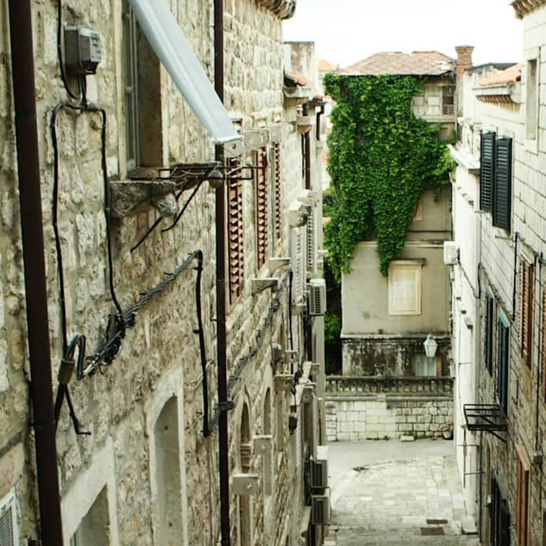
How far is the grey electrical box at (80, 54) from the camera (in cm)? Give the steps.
Opposite edges: (80, 27), (80, 76)
Physical size ≈ 23.8 cm
Apparent size = 76 - 27 = 49 px
Focal length ≈ 1040 px
Distance = focal length × physical size / apparent size = 1040 × 23.8 / 49 = 505.1 cm
